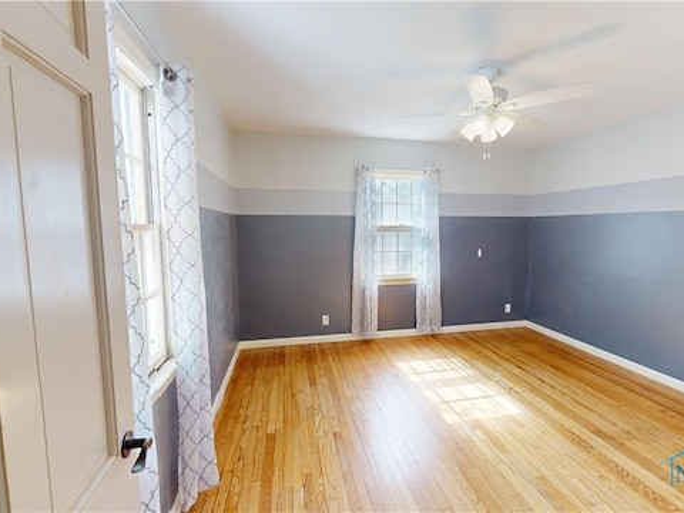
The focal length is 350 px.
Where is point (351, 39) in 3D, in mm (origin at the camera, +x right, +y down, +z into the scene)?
(59, -1161, 1854)

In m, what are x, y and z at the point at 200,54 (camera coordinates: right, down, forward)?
(-0.82, -1.18, 2.09)

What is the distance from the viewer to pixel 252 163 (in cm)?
375

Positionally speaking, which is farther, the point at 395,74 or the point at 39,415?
the point at 395,74

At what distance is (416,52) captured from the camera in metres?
1.95

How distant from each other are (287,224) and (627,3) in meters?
3.14

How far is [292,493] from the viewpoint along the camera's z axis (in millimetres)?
1779

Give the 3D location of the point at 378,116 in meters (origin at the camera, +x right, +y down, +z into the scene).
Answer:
(0.34, -1.26, 3.10)

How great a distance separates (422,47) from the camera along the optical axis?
1.90 metres

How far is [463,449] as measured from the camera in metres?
2.05

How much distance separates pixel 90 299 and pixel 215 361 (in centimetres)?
206

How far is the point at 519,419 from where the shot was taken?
2.32 m

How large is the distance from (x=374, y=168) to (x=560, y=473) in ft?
10.3

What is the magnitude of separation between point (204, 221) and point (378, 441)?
1.82 meters

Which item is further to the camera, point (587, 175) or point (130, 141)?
point (587, 175)

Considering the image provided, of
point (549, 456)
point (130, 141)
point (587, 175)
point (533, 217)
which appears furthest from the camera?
point (533, 217)

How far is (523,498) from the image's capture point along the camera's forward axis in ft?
5.50

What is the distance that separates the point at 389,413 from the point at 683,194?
2925 millimetres

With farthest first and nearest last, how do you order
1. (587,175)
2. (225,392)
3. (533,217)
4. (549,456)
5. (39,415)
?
(533,217) > (587,175) > (225,392) > (549,456) > (39,415)

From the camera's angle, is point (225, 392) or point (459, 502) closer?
point (459, 502)

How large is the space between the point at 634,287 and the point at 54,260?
3948mm

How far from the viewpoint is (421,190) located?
4.05 m

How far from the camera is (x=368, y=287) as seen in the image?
394 centimetres
